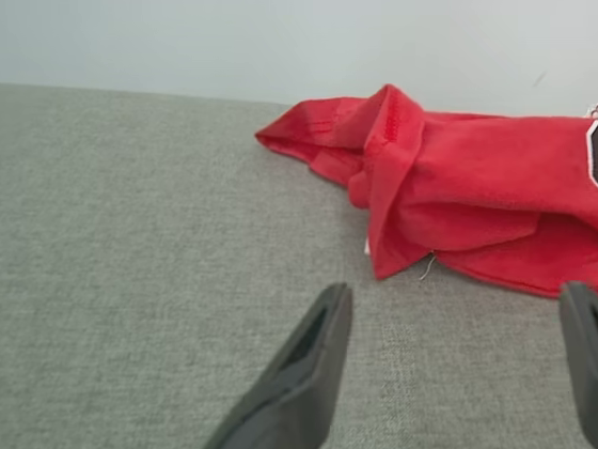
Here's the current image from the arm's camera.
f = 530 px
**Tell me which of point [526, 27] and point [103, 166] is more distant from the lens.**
point [526, 27]

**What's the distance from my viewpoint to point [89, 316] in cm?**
20.6

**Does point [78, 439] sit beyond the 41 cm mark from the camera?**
No

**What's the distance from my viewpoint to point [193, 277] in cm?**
22.2

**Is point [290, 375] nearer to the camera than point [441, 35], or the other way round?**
point [290, 375]

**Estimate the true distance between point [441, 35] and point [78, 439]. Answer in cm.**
49.1

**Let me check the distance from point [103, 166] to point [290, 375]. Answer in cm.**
24.0

